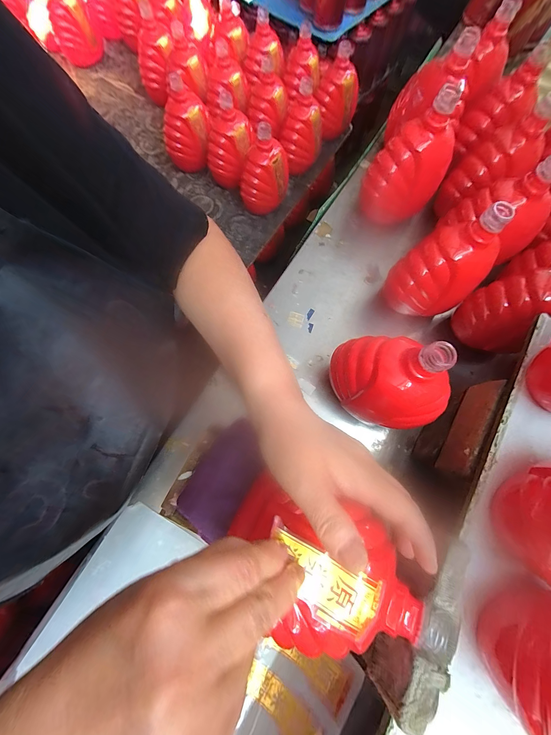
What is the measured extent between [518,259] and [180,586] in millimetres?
550

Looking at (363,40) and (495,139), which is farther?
(363,40)

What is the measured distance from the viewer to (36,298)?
0.17 m

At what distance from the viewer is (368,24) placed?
778mm

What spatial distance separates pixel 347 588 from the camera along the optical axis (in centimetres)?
18.8

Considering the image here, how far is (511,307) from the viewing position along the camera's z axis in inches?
13.57

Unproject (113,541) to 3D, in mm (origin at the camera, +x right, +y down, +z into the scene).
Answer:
(-189, 203, 323)

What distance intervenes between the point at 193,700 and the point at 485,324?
455 millimetres

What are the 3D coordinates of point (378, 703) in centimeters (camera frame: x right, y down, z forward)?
(10.6, 34.5, 28.3)

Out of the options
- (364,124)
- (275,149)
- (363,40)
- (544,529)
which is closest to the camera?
(544,529)

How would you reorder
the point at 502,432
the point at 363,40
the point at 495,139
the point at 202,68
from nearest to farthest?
1. the point at 502,432
2. the point at 495,139
3. the point at 202,68
4. the point at 363,40

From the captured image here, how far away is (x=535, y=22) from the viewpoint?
0.54 m

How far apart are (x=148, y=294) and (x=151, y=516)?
26.0 cm

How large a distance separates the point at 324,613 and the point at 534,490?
18.9 cm

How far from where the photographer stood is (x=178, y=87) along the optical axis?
0.56 metres

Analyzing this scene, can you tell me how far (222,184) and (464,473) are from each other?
0.74 meters

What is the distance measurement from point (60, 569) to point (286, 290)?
0.89 metres

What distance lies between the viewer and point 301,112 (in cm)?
58.8

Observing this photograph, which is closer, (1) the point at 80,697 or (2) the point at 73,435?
(1) the point at 80,697

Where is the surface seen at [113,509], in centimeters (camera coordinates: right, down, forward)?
(-13.9, 12.1, 23.6)

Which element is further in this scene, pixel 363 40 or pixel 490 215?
pixel 363 40

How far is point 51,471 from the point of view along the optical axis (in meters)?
0.19

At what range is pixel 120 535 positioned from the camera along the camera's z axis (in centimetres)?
32.6
